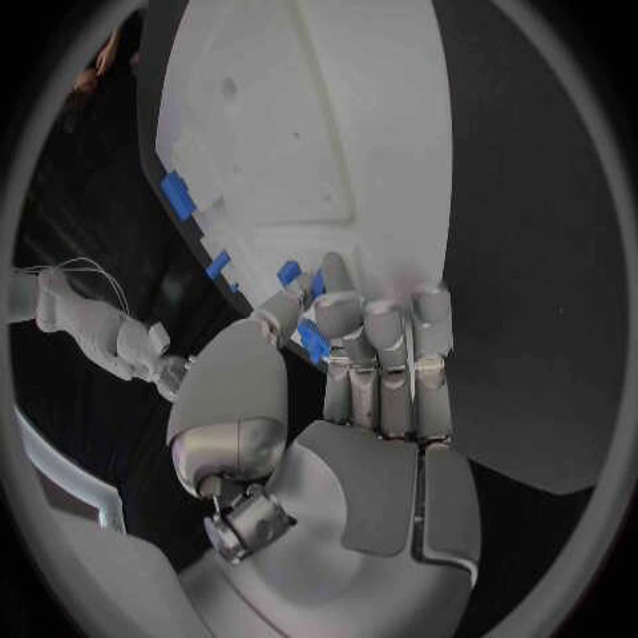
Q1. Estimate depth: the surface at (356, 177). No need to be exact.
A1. 9 centimeters

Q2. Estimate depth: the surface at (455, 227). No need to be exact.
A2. 7 centimeters

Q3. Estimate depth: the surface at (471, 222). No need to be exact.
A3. 7 centimeters

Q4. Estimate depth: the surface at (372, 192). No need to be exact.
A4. 9 centimeters

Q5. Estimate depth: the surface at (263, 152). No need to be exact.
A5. 10 centimeters

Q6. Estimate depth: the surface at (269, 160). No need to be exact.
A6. 10 centimeters

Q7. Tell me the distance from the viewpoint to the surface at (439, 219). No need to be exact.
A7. 7 centimeters

